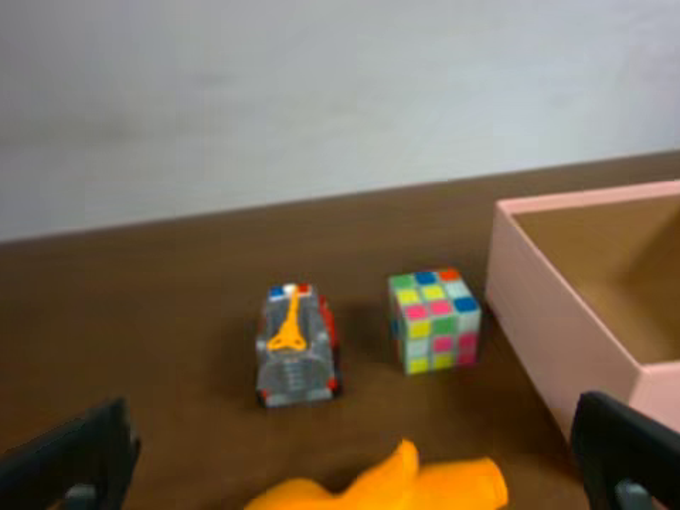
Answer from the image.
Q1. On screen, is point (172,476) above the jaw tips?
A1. Nope.

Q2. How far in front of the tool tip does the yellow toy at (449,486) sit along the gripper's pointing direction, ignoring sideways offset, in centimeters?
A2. 8.5 centimeters from the fingertips.

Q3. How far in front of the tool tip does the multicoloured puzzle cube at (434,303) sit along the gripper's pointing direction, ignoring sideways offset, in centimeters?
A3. 22.5 centimeters from the fingertips.

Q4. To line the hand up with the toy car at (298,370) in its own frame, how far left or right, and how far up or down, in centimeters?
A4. The sideways and vertical offset from the gripper's axis to the toy car at (298,370) is 4.0 centimeters to the left and 13.0 centimeters down.

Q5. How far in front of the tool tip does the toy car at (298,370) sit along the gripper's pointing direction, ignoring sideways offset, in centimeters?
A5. 17.0 centimeters from the fingertips.

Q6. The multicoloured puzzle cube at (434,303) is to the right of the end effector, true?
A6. Yep.

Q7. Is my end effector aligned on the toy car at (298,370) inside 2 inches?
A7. Nope.

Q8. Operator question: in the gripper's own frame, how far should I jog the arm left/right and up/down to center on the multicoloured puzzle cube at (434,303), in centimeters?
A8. You'd move 5.7 centimeters to the right and 11.2 centimeters down.

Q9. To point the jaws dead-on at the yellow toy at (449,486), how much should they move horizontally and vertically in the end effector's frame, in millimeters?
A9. The sideways and vertical offset from the gripper's axis to the yellow toy at (449,486) is 46 millimeters to the right and 132 millimeters down.

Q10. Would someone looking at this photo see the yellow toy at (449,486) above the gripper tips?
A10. Nope.

